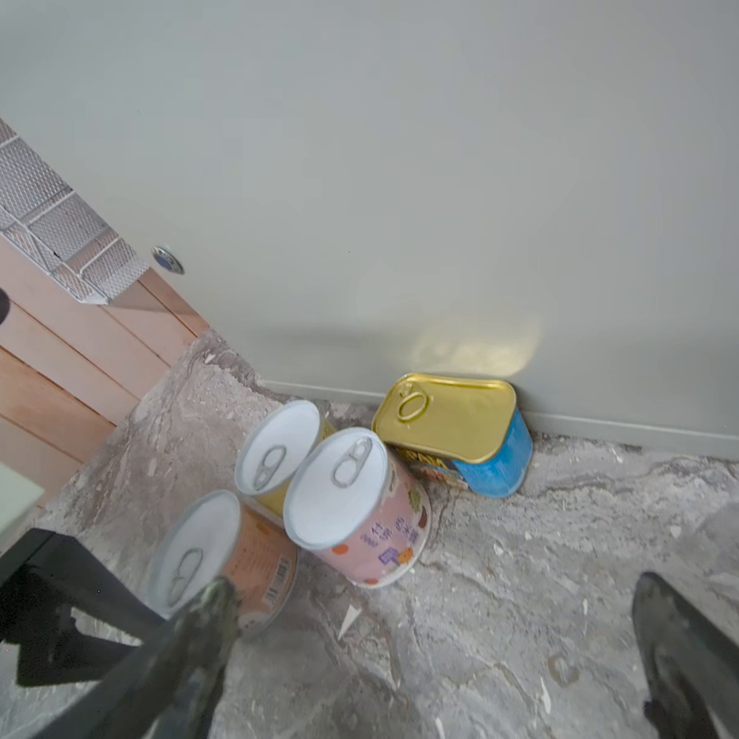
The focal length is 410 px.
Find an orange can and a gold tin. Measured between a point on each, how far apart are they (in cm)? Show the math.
Orange can: pixel (226, 562), depth: about 25.5 cm
Gold tin: pixel (447, 414), depth: about 26.5 cm
Gap across the image: about 16.0 cm
Depth gap = 26.5 - 25.5 = 1.0 cm
Straight-line distance = sqrt(gap across the image^2 + depth gap^2) = sqrt(16.0^2 + 1.0^2) = 16.0 cm
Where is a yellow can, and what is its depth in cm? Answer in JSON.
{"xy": [278, 454], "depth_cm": 30.1}
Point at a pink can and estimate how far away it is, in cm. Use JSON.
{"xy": [359, 505], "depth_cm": 23.5}
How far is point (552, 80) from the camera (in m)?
0.13
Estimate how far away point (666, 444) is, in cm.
23.5
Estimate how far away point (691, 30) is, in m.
0.11
